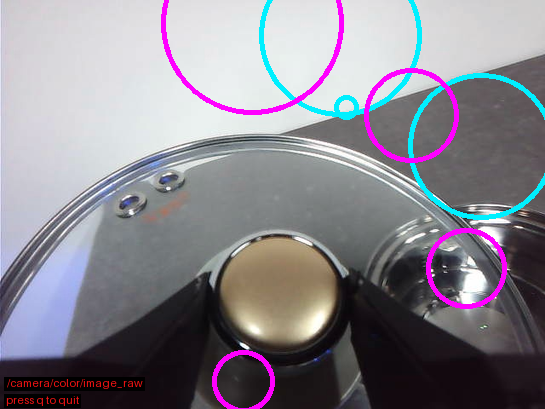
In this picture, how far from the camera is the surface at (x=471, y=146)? 28.0 inches
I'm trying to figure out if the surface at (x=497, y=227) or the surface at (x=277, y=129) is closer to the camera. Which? the surface at (x=497, y=227)
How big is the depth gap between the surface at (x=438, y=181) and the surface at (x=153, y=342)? 22.8 inches
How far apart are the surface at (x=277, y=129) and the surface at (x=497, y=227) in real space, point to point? 20.9 inches
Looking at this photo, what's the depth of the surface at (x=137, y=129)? 31.4 inches
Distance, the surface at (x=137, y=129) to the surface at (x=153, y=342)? 30.7 inches
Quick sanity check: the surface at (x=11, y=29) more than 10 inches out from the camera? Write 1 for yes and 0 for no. 1
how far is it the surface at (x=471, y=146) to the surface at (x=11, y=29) 32.1 inches
